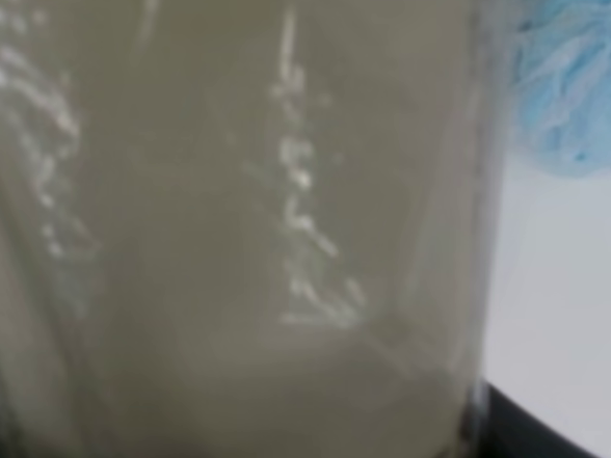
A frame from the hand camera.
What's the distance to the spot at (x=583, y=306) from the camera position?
39.0 cm
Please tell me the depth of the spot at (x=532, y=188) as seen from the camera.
39.4 cm
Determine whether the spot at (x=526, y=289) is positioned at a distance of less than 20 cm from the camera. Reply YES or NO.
NO
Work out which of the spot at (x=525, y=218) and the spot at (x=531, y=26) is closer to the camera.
The spot at (x=531, y=26)
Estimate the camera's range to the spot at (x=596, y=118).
31.8 cm
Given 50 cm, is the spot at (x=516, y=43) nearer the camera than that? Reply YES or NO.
YES
